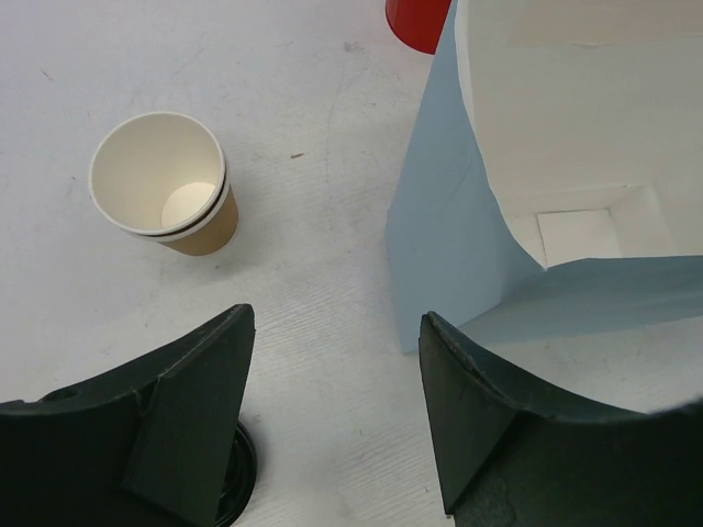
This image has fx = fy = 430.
The left-right offset of the bag near 550,238 with respect to the end effector is 0.18 meters right.
The left/right gap between the gripper fingers and the red cup near 415,21 measures 0.06 meters right.
The forward offset of the bag near 550,238 from the gripper's fingertips along the tool axis is 0.19 meters.
In the pointing direction, the distance still to close between the jaws and the red cup near 415,21 is 0.35 meters.
